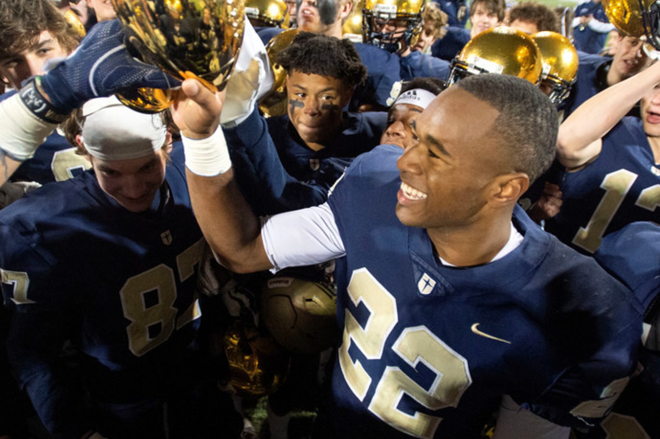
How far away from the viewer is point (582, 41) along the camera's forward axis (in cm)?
688

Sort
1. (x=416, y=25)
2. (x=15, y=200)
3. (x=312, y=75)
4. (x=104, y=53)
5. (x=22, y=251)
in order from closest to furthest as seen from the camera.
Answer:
(x=104, y=53) → (x=22, y=251) → (x=15, y=200) → (x=312, y=75) → (x=416, y=25)

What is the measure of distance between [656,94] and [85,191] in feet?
9.15

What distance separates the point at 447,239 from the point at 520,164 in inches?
11.9

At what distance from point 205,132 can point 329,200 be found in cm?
57

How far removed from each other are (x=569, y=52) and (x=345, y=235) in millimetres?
2542

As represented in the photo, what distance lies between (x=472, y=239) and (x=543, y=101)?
46 cm

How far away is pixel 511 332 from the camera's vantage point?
1.28 metres

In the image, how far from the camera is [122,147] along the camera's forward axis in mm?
1587

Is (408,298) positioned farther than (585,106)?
No

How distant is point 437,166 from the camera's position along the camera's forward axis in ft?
4.29

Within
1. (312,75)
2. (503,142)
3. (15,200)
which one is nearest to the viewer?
(503,142)

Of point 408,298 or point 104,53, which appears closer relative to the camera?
point 104,53

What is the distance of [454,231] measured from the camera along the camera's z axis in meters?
1.37

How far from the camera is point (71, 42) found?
250 centimetres

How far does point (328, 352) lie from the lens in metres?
2.88

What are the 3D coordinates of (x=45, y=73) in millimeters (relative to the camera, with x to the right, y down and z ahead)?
(-625, -321, 994)

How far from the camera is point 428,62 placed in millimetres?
4200

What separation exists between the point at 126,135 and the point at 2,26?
1.27 metres

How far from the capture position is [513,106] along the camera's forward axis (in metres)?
1.28

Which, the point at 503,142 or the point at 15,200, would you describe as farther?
the point at 15,200

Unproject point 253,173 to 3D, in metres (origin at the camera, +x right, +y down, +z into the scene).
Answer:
(-0.29, -0.17, 1.70)

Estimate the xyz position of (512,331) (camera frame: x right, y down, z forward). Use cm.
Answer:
(51, 32, 128)
